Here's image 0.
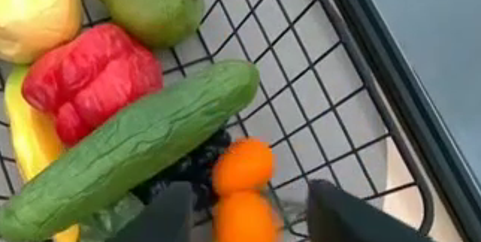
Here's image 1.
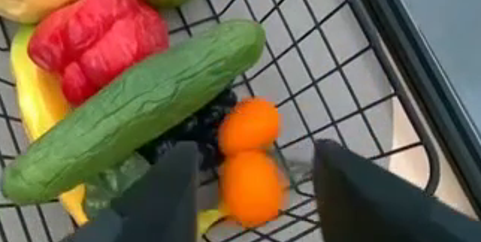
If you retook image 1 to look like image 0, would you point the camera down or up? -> up
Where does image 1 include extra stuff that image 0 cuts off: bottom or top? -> bottom
